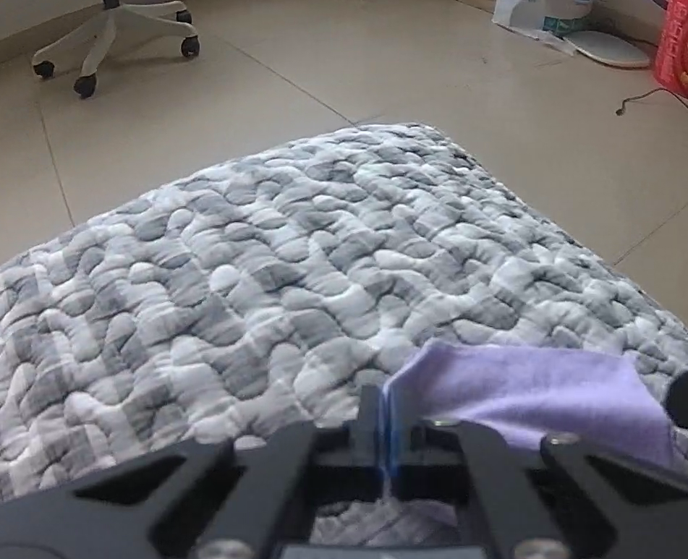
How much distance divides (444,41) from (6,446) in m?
1.582

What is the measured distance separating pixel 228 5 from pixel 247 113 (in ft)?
2.981

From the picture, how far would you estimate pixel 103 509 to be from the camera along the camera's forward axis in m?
0.067

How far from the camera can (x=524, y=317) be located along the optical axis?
20.9 cm

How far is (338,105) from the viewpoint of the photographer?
3.954 feet

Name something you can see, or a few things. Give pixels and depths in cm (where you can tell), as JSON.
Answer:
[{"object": "lavender garment", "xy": [533, 382]}, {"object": "grey pebble-patterned quilt", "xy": [242, 267], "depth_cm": 22.7}]

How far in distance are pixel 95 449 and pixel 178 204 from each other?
0.133 m

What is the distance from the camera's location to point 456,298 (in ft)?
0.709

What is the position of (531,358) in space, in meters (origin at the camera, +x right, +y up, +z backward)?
(0.062, -0.026, -0.172)

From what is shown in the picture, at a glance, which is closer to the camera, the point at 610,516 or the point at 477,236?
the point at 610,516

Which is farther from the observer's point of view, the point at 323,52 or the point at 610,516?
the point at 323,52

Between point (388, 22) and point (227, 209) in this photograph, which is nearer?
point (227, 209)

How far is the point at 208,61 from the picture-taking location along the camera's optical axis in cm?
142.8

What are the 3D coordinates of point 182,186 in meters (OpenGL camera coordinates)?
(-0.086, 0.049, -0.276)

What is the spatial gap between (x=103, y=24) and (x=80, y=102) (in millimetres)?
300

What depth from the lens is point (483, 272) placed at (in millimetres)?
229

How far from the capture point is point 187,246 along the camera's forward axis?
23.9 cm

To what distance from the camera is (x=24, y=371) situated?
192 millimetres
